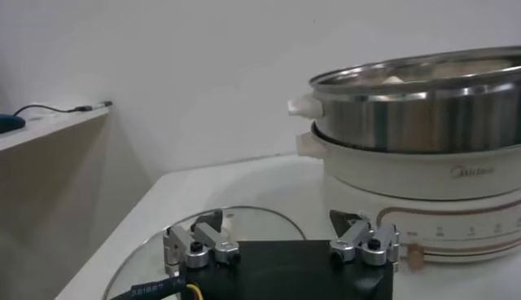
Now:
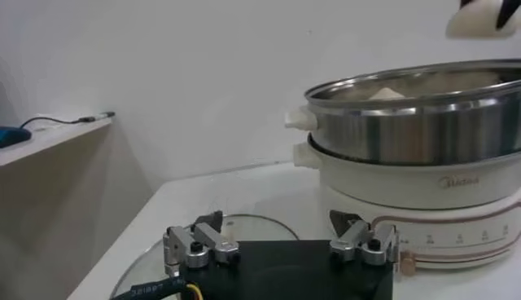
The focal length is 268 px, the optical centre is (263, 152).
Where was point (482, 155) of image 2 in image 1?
[497, 143]
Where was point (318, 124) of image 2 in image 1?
[323, 111]
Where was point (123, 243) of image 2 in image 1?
[120, 234]
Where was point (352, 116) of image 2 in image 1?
[358, 102]
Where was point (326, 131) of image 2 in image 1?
[331, 119]
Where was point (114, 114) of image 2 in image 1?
[111, 104]
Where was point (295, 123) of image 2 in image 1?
[299, 111]
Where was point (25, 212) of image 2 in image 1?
[21, 203]
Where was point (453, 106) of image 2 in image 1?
[466, 90]
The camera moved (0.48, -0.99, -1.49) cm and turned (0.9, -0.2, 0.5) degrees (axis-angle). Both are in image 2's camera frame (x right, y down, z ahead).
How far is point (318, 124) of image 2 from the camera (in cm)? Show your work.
Same point in image 1: (323, 111)
Lens distortion: small
Without the rotation = (323, 111) rotated by (-0.9, 0.2, -0.5) degrees = (324, 115)
Shift in y = 115 − 124 = -9 px, too small to triangulate
Depth ≈ 36.9 cm
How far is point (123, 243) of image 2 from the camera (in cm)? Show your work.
Same point in image 1: (120, 234)
Lens distortion: small
Without the rotation = (120, 234) rotated by (-0.9, 0.2, -0.5) degrees = (121, 240)
Shift in y = 240 − 243 = -3 px, too small to triangulate
Depth ≈ 51.1 cm
